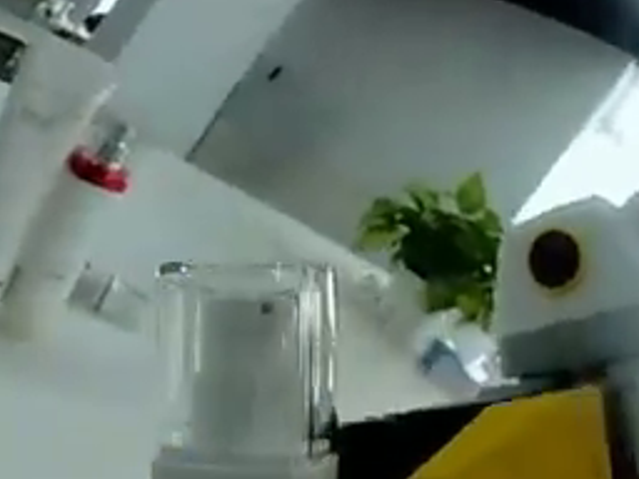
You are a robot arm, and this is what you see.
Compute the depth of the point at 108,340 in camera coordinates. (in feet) 1.3 feet
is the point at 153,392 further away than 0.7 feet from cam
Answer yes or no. yes
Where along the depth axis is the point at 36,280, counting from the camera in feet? 1.0 feet
